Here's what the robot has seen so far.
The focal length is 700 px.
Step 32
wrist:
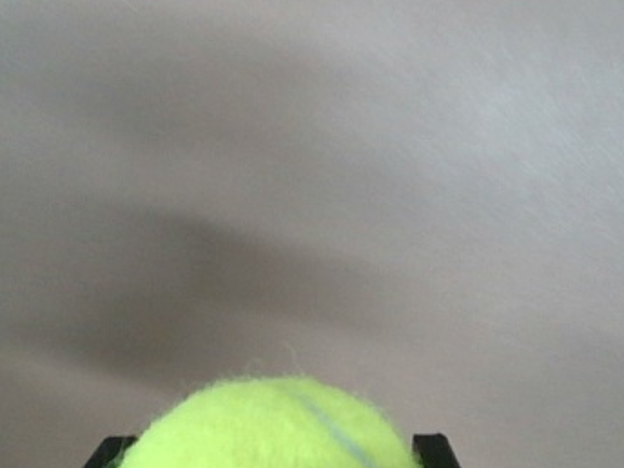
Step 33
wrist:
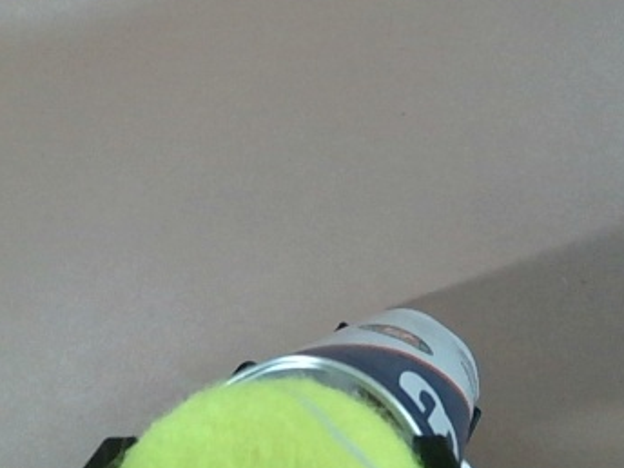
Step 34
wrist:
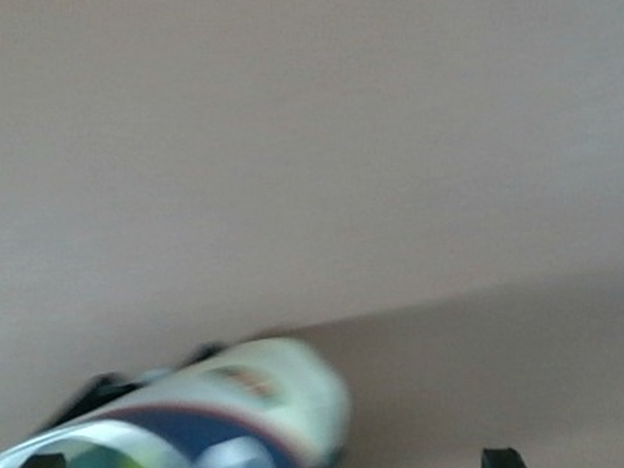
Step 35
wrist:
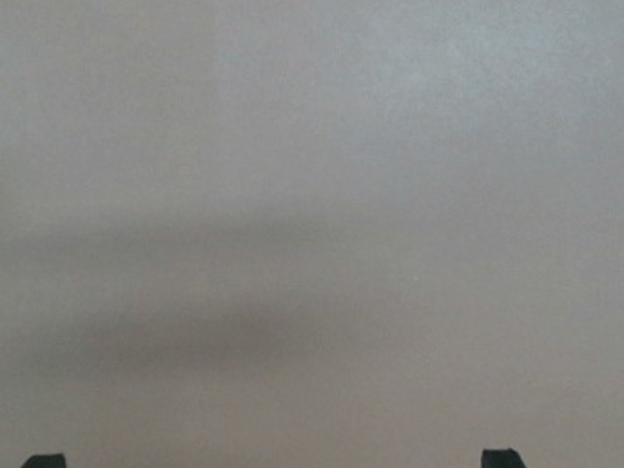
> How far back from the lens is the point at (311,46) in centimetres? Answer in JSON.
{"result_cm": 59.0}
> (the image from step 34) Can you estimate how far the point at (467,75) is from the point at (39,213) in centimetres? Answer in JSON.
{"result_cm": 25.3}
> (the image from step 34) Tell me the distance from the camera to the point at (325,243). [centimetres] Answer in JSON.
{"result_cm": 38.0}
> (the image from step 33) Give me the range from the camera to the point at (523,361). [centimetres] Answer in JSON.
{"result_cm": 36.7}
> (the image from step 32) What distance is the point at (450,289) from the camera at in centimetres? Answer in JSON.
{"result_cm": 28.2}
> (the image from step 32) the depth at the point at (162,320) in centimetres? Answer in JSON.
{"result_cm": 28.9}
